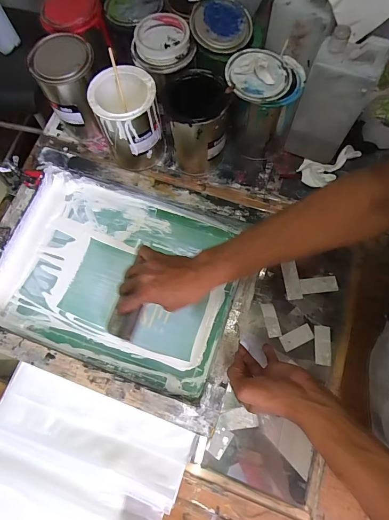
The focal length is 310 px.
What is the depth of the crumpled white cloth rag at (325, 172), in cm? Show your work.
Edges: (297, 172), (360, 151)
Actual size ≈ 12.5 cm
Apparent size = √((360 - 297)² + (172 - 151)²) = 66 px
Depth = focal length · actual size / apparent size = 310 · 12.5 / 66 = 58.7 cm
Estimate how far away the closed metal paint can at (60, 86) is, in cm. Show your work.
Edges: (66, 32), (77, 139)
Actual size ≈ 20.3 cm
Apparent size = √((77 - 66)² + (139 - 32)²) = 108 px
Depth = focal length · actual size / apparent size = 310 · 20.3 / 108 = 58.3 cm
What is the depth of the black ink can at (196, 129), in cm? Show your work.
Edges: (201, 69), (190, 175)
Actual size ≈ 19.0 cm
Apparent size = √((201 - 190)² + (175 - 69)²) = 107 px
Depth = focal length · actual size / apparent size = 310 · 19.0 / 107 = 55.0 cm
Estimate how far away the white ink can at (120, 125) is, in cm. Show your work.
Edges: (108, 68), (154, 166)
Actual size ≈ 19.6 cm
Apparent size = √((154 - 108)² + (166 - 68)²) = 108 px
Depth = focal length · actual size / apparent size = 310 · 19.6 / 108 = 56.3 cm
